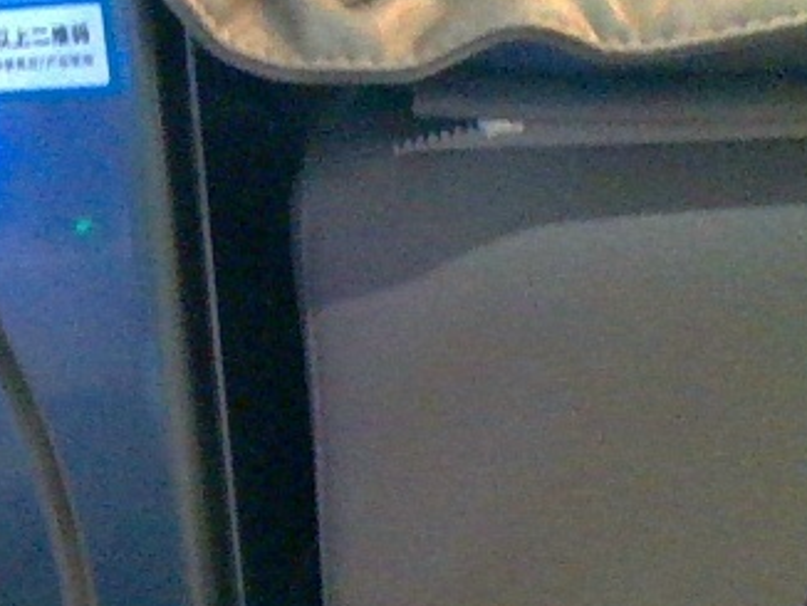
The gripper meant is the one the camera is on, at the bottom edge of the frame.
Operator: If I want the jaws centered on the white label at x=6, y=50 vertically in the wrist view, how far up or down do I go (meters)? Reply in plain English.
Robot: Moving 0.016 m up aligns it.
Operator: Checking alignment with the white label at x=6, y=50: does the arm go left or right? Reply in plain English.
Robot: Should be left.
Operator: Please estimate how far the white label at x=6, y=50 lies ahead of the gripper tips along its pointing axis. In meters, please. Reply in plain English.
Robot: About 0.185 m.
